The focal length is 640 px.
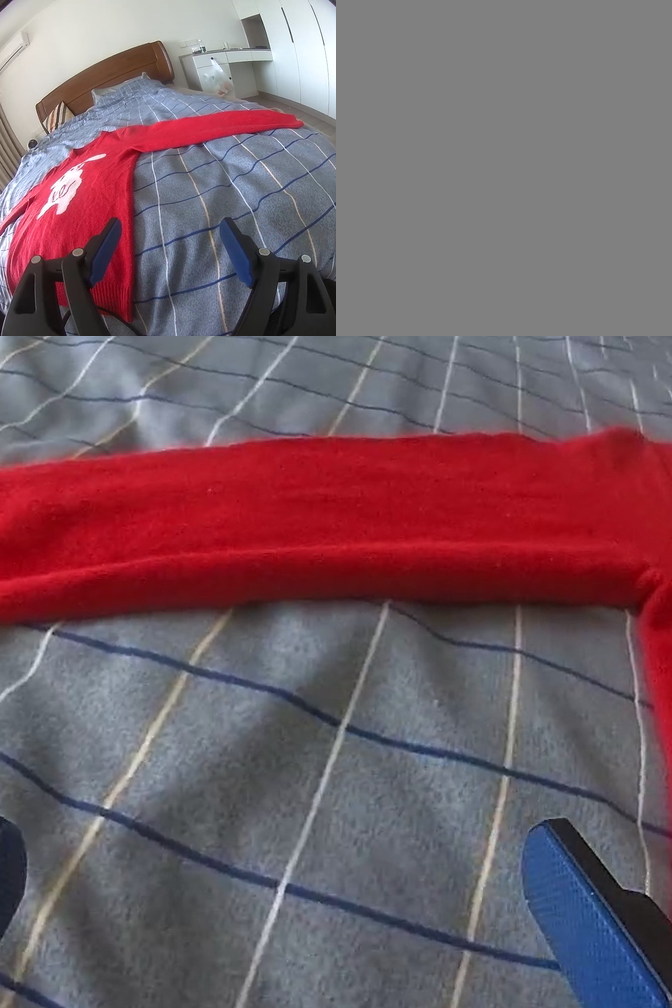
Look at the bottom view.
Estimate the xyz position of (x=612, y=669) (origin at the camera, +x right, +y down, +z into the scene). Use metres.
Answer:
(0.103, 0.000, 0.222)

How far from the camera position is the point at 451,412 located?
33.6 centimetres

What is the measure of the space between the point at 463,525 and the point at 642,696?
100 mm

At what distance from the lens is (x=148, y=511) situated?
226mm

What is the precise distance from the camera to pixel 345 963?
14.1cm

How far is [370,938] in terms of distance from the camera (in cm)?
14.6

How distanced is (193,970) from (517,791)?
0.336ft

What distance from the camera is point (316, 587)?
0.214m

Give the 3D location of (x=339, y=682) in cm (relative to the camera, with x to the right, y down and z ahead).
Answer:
(0.1, 0.3, 19.5)

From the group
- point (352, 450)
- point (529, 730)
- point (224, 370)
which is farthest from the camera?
point (224, 370)

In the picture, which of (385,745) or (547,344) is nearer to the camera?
(385,745)

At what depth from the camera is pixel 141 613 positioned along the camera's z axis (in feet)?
0.654

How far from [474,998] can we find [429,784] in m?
0.061

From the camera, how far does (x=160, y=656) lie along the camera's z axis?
0.621ft

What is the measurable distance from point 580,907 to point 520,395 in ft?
1.226

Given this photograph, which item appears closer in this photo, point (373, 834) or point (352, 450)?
point (373, 834)

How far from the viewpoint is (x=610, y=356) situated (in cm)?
49.1

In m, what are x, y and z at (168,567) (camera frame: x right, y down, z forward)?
(-0.054, -0.034, 0.200)

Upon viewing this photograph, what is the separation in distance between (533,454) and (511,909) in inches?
9.44

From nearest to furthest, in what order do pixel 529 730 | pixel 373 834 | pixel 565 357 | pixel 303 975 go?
pixel 303 975 → pixel 373 834 → pixel 529 730 → pixel 565 357

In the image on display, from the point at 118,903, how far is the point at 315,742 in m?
0.070

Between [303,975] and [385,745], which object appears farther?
[385,745]

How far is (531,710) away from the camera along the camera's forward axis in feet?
0.661
